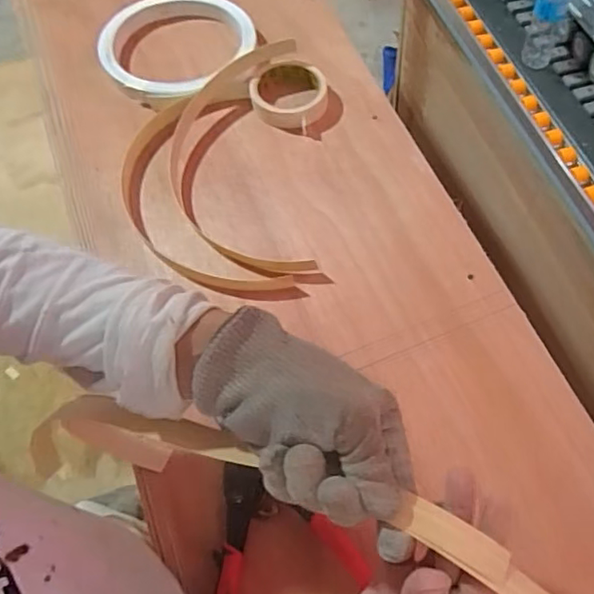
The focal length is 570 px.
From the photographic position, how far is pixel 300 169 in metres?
0.69

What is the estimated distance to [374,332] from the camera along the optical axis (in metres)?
0.57

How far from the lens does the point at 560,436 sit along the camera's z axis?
0.49m

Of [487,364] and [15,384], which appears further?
[15,384]

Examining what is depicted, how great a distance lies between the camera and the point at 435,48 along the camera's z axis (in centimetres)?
136.1

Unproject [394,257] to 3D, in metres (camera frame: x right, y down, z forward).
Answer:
(0.112, -0.043, 0.615)

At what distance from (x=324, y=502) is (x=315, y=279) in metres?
0.33

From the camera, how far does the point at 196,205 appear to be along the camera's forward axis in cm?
68.1

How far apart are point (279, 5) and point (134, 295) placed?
63.8 centimetres

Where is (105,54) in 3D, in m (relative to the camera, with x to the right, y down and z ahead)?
(-0.222, -0.297, 0.770)

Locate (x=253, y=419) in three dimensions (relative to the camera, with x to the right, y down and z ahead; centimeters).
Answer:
(-2.1, 7.3, 34.4)

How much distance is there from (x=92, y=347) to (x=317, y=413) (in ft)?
0.49

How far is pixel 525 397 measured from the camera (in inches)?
20.03

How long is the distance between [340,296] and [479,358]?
158mm

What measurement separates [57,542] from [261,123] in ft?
1.73

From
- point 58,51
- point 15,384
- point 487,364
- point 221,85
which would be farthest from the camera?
point 15,384

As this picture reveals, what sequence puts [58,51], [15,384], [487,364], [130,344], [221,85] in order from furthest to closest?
[15,384], [58,51], [221,85], [487,364], [130,344]

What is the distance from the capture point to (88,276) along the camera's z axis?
0.38m

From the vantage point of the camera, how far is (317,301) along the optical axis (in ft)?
1.96

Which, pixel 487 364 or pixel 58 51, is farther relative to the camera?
pixel 58 51

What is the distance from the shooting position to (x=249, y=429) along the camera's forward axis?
35.0 centimetres

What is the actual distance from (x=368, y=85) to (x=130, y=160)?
1.020ft

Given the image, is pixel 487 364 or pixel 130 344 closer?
pixel 130 344
